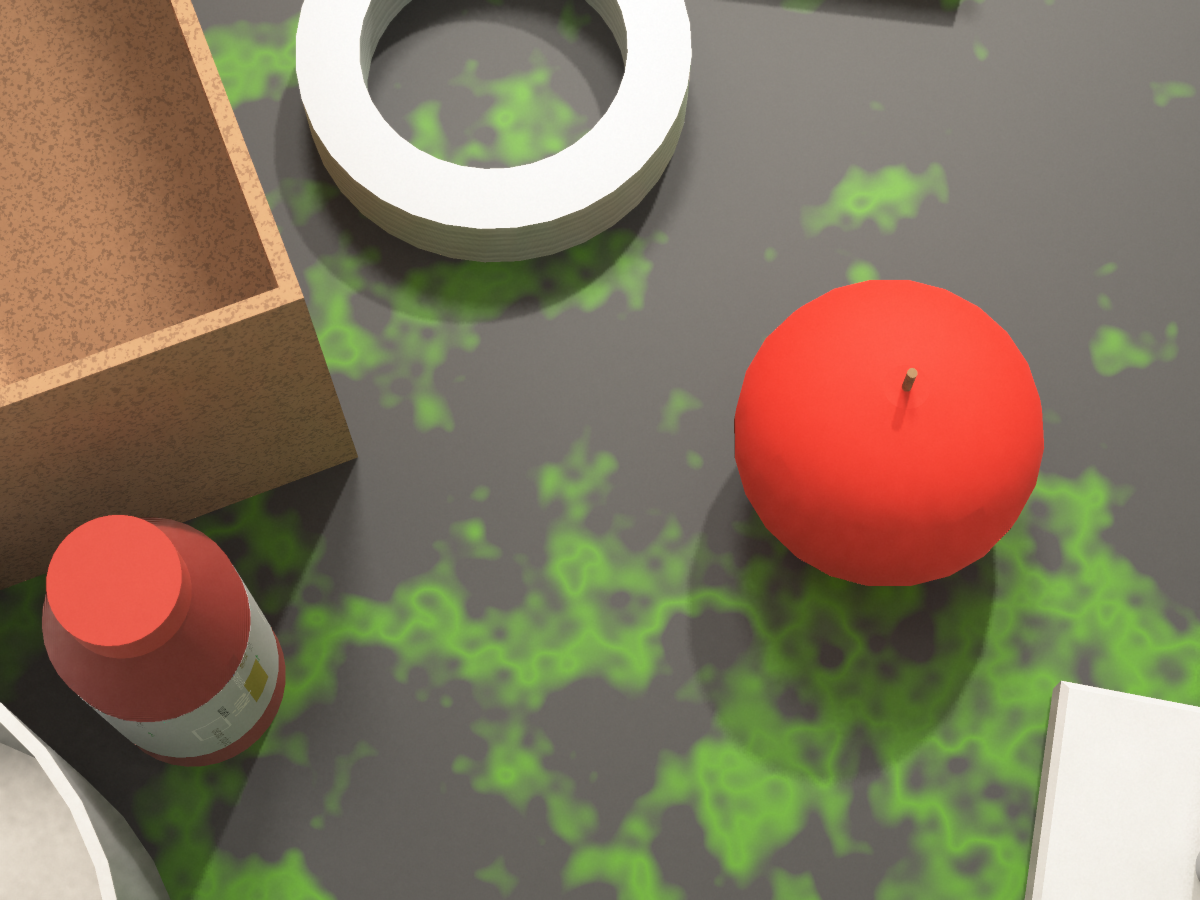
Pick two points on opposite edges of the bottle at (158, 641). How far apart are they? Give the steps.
True size ~ 4.6 cm
Edges: (95, 710), (231, 563)
Size in pixels = sqrt((231 - 95)**2 + (710 - 563)**2) = 200 px
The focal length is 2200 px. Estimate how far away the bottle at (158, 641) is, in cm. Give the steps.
Depth = focal length * true size / size in pixels = 2200 * 4.6 / 200 = 50.6 cm
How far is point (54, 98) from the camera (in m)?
0.64
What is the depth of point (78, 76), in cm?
64.2
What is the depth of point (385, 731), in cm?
58.7
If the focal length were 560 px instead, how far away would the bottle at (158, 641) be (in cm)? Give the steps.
Depth = focal length * true size / size in pixels = 560 * 4.6 / 200 = 12.9 cm
